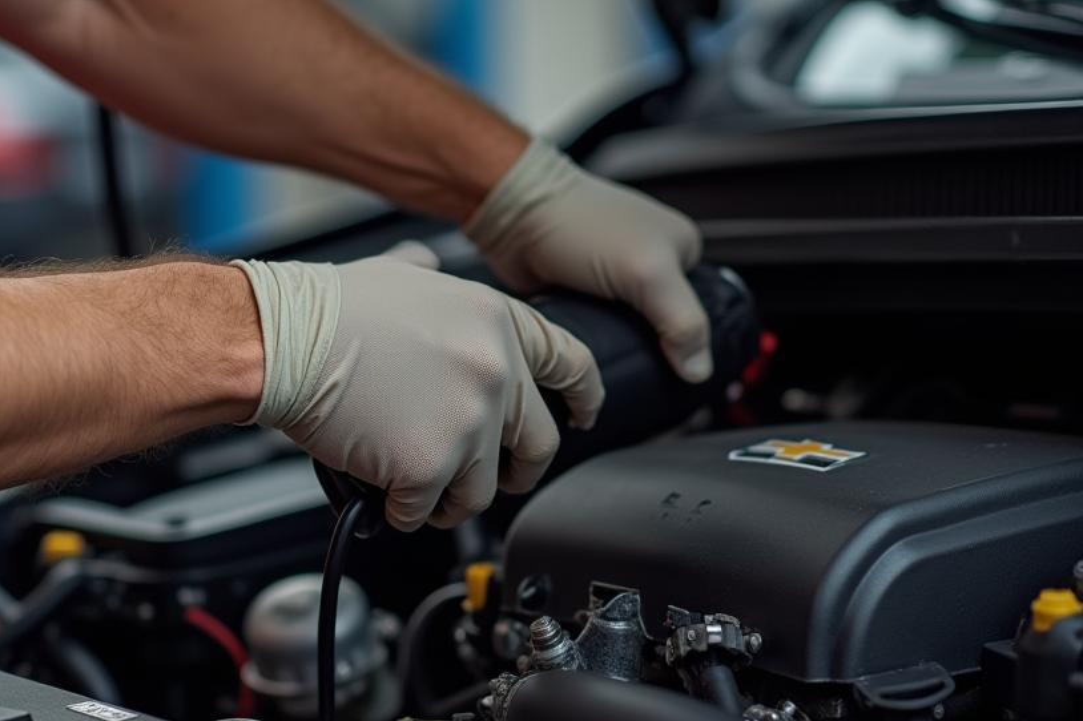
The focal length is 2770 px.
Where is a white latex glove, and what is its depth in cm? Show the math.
Location: (415, 382)
Opposite edges: (261, 322), (590, 425)
Apparent span = √((590 − 261)² + (425 − 322)²) = 345 px
Physical span ≈ 18.5 cm
Distance from the camera = focal length × physical span / apparent span = 2770 × 18.5 / 345 = 148.5 cm
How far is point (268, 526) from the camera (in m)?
1.812
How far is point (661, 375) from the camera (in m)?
1.620
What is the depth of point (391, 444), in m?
1.478
